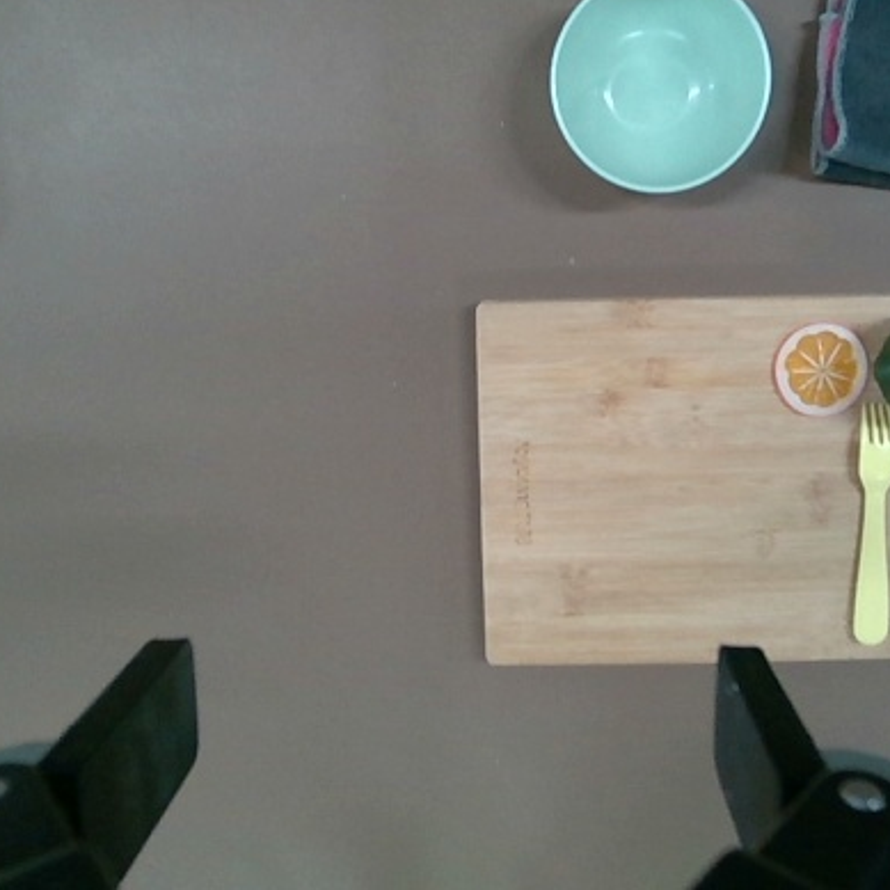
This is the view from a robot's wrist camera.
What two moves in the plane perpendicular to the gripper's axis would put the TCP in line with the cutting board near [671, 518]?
right: 4.3in, down: 3.8in
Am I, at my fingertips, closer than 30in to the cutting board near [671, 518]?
yep
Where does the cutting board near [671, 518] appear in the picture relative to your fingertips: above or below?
above
